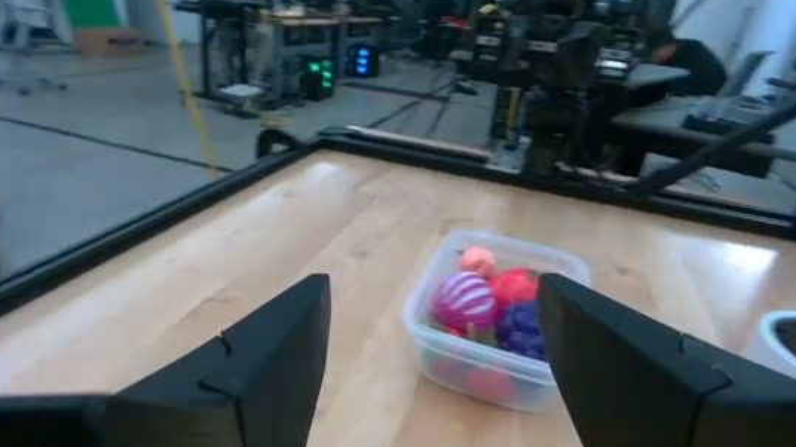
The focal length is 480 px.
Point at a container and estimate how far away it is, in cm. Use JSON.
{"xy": [507, 379], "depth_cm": 30.4}
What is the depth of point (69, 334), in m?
0.344
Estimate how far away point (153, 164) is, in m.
2.989
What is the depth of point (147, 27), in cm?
535.1
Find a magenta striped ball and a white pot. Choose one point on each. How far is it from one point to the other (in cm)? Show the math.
Magenta striped ball: pixel (465, 300), depth ≈ 35.4 cm
White pot: pixel (768, 352), depth ≈ 29.0 cm
Difference across the image ≈ 17.8 cm
Depth difference = 35.4 − 29.0 = 6.4 cm
Distance = √(difference across the image² + depth difference²) = √(17.8² + 6.4²) = 18.9 cm
